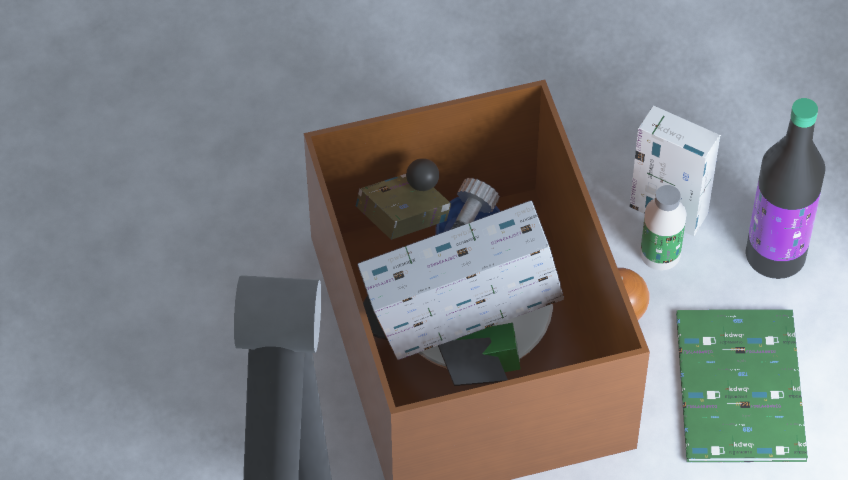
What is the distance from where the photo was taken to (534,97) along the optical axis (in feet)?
9.990

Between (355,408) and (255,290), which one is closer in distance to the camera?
(255,290)

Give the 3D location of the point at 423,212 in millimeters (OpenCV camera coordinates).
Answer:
(-1, -33, 3010)

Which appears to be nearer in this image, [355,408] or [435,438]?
[435,438]

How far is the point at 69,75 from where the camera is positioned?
3317 millimetres

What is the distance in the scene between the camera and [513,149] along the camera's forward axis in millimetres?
3122

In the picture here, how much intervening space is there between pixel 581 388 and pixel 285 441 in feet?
2.045

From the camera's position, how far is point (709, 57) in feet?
10.926

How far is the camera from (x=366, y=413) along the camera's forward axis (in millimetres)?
3008

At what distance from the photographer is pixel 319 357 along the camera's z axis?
120.92 inches

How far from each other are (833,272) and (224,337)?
2.497ft

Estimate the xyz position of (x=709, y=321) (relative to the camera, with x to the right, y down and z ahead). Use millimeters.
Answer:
(350, 100, 3086)

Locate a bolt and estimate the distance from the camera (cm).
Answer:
[475,200], 303.9 cm

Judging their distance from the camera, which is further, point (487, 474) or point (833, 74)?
point (833, 74)

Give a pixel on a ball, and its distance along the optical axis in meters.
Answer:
(422, 174), 3.015 meters

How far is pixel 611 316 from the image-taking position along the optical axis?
2.937 meters

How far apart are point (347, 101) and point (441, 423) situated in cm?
62.2

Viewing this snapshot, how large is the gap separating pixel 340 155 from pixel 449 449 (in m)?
0.398

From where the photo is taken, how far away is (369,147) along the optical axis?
9.962 ft
